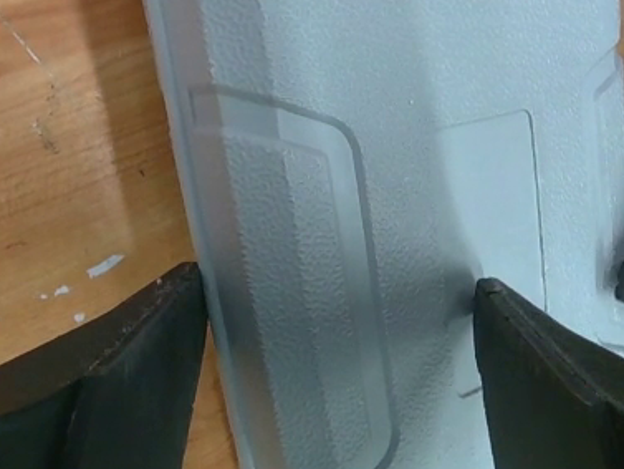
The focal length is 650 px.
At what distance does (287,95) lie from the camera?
0.395 feet

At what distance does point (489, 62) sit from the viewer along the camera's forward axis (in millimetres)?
140

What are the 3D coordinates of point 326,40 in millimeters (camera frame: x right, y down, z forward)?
(3, -37, 122)

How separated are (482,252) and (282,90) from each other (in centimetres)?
6.1

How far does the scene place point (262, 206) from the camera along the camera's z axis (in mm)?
123

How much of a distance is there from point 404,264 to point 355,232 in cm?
1.4

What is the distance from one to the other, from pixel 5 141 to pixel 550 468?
0.124 metres

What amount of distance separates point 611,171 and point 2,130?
14.6cm

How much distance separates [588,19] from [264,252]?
0.324ft

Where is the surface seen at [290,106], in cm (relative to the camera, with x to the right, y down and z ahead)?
(-0.4, -2.4, 12.1)

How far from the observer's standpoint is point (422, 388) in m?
0.144

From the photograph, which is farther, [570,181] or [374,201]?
[570,181]

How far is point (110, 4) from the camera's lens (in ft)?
0.482

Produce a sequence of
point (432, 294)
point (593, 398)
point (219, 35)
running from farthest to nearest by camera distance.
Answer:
point (432, 294), point (219, 35), point (593, 398)

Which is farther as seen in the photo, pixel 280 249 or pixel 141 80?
pixel 141 80

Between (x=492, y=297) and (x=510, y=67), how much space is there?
0.053 meters

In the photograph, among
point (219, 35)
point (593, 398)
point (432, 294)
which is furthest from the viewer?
point (432, 294)

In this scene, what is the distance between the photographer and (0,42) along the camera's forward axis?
0.138m

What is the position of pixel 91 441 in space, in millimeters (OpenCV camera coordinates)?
(-28, 26, 85)

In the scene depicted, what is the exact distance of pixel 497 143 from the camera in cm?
14.4

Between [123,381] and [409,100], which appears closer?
[123,381]

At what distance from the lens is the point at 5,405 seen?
0.244 ft

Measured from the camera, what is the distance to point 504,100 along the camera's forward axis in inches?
5.64
